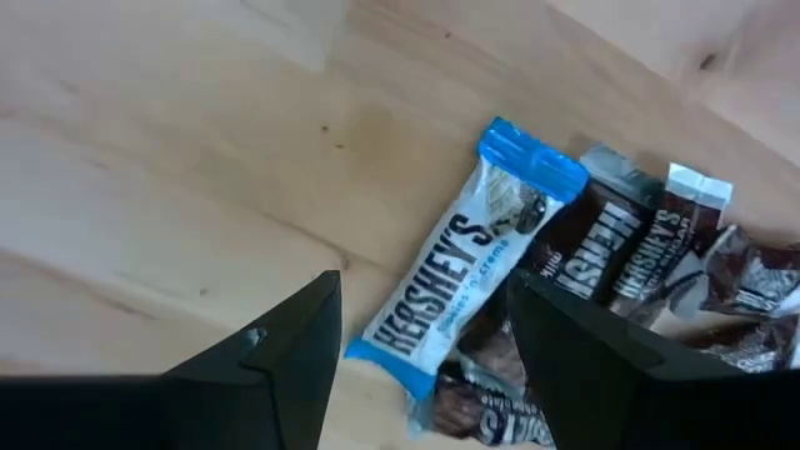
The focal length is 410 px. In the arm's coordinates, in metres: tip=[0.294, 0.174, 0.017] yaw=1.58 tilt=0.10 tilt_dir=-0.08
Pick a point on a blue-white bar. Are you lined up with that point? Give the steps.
Blue-white bar: pixel (465, 278)
Where the gripper would land: (434, 264)
Offset right in the picture ≈ 0.009 m
Offset up in the picture ≈ -0.004 m
Picture right, in the arm's axes = (cos(yaw), sin(yaw)) = (cos(1.58), sin(1.58)) = (-0.009, 1.000)
Picture up, in the arm's axes = (-sin(yaw), cos(yaw)) = (-1.000, -0.009)
Move = offset right · picture right + offset up · picture up = 0.009 · (-0.009, 1.000) + (-0.004) · (-1.000, -0.009) = (0.004, 0.009) m
Goal = tip + move = (0.294, 0.174) + (0.004, 0.009) = (0.298, 0.183) m
Distance to move = √(0.004² + 0.009²) = 0.010 m
Lined up (within 0.02 m)? 0.010 < 0.02, so yes
